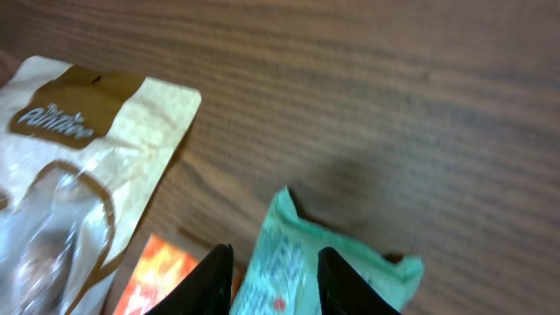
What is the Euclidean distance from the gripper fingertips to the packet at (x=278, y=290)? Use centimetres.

4 cm.

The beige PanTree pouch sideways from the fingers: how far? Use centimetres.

Left: 11 cm.

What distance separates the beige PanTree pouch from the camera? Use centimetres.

17 cm.

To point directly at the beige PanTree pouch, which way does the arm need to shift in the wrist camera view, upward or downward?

Up.

